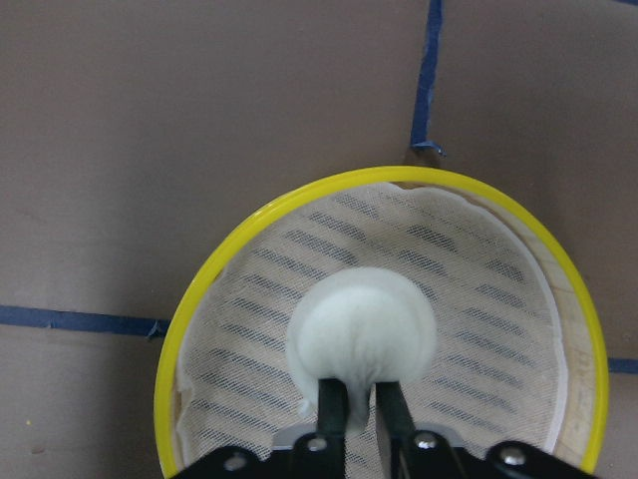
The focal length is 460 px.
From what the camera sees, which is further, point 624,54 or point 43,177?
point 624,54

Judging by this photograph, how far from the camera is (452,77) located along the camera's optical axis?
0.282m

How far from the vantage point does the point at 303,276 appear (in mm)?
244

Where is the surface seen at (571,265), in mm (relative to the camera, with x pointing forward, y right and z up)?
(239, 130, -13)

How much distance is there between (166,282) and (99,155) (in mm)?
79

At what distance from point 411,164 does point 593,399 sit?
0.525 ft

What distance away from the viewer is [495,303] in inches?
10.08

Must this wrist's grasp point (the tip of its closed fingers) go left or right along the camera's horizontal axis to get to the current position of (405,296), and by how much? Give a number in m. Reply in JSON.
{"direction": "right", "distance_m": 0.022}

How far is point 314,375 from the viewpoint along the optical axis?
0.574 feet

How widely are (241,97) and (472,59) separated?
14.2 cm

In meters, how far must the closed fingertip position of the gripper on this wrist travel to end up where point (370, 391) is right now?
0.011

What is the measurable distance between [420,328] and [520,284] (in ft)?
0.327

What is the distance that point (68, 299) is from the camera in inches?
10.02

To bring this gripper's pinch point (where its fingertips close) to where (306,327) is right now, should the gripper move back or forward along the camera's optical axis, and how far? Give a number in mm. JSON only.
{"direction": "forward", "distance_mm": 25}

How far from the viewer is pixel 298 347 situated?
0.184 metres

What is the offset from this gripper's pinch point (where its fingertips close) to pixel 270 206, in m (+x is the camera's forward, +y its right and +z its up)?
(0.047, -0.035, 0.073)

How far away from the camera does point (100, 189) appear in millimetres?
255

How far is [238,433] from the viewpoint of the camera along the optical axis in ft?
0.786

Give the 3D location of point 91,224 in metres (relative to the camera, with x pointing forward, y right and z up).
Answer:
(0.255, -0.127, 0.010)

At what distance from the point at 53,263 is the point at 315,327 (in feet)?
0.532

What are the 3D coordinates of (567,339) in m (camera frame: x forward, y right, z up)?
(0.253, 0.135, -0.054)

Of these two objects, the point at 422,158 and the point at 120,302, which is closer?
the point at 120,302

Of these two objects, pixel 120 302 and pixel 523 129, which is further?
pixel 523 129

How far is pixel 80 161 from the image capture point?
0.831ft

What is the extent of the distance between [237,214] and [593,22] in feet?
0.842
